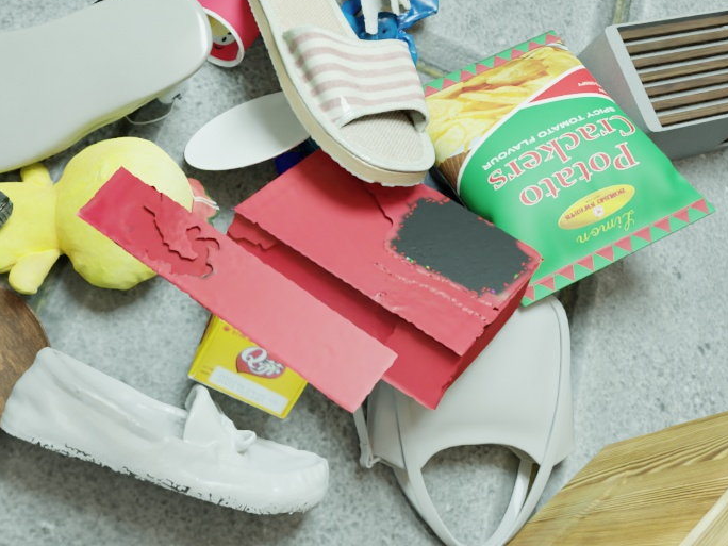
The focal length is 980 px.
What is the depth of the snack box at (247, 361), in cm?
77.2
